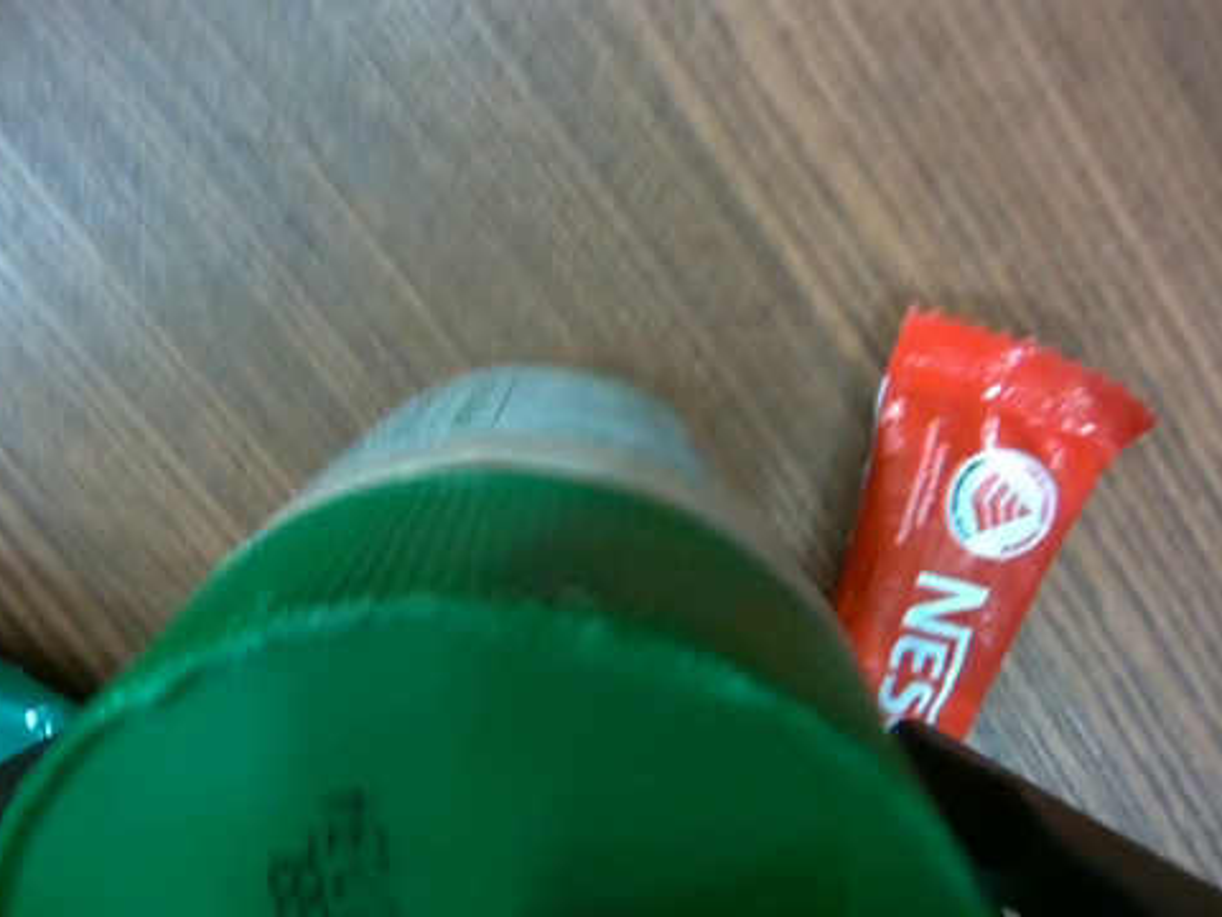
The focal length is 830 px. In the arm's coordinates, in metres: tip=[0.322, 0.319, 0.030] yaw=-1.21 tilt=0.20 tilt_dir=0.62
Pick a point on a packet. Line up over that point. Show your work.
Packet: pixel (1006, 424)
Spot straight below the gripper: (517, 606)
Error right in the image ~ 0.069 m
Error up in the image ~ 0.034 m
Image right, in the arm's axes = (cos(yaw), sin(yaw)) = (cos(-1.21), sin(-1.21)) = (0.353, -0.936)
Image up, in the arm's axes = (-sin(yaw), cos(yaw)) = (0.936, 0.353)
Move = error right * image right + error up * image up = 0.069 * (0.353, -0.936) + 0.034 * (0.936, 0.353) = (0.056, -0.053) m
New position = tip + move = (0.322, 0.319) + (0.056, -0.053) = (0.378, 0.266) m
Distance to move = sqrt(0.056**2 + (-0.053)**2) = 0.077 m
Already lined up (within 0.02 m)? 0.077 >= 0.02, so no
